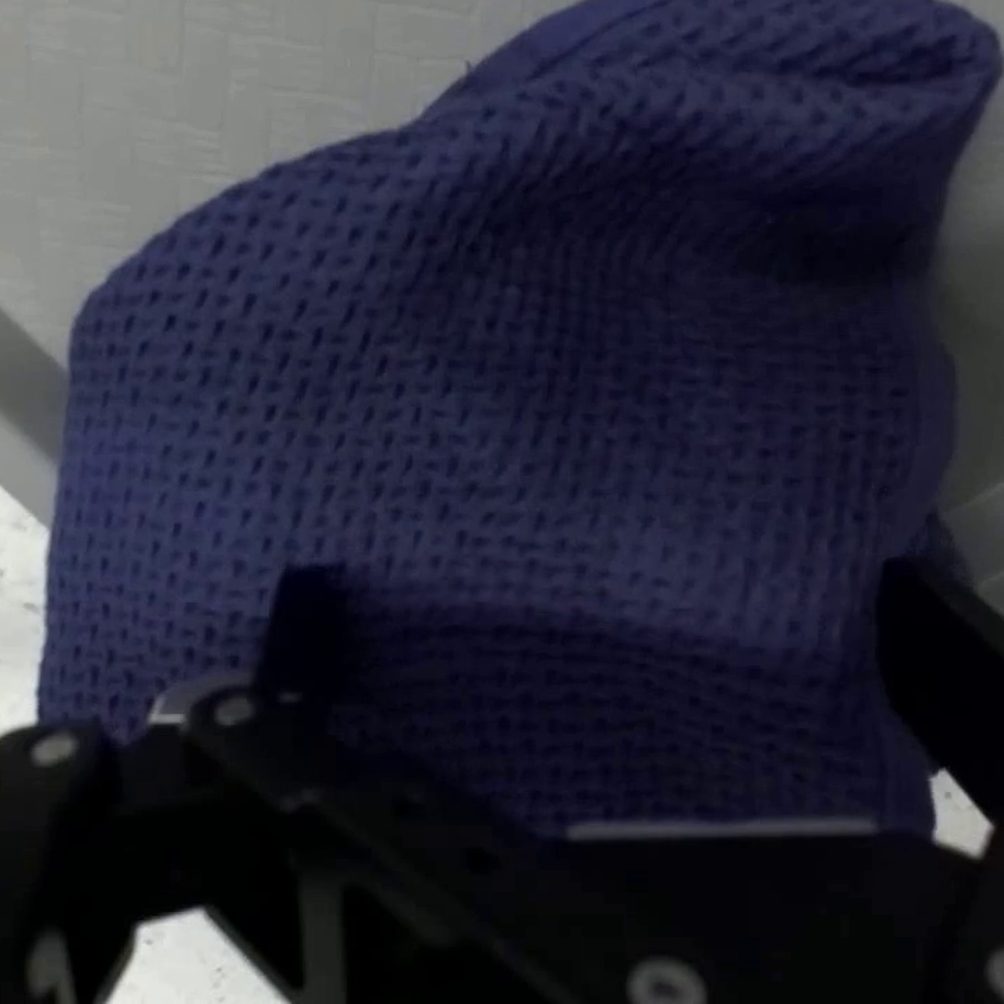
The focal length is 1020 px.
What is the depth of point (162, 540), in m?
0.156
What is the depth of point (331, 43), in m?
0.174
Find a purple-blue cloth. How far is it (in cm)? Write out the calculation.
Pixel: (518, 364)
Opposite edges: (71, 354), (951, 435)
Apparent span = sqrt((951 - 71)^2 + (435 - 354)^2) = 884 px
Actual span: about 13.7 cm
Depth = focal length * actual span / apparent span = 1020 * 13.7 / 884 = 15.8 cm
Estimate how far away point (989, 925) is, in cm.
7.4
